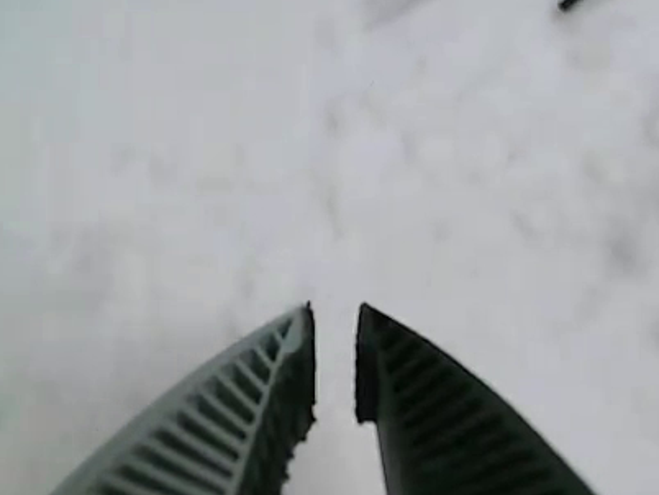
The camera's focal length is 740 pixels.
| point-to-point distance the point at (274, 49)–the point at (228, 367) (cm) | 9.9 |
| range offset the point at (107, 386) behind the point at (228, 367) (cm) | 5.2 |
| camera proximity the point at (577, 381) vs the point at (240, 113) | point at (577, 381) |
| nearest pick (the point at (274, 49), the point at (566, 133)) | point at (566, 133) |
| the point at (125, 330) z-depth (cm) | 17.1 |
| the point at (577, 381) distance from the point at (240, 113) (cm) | 9.8 |
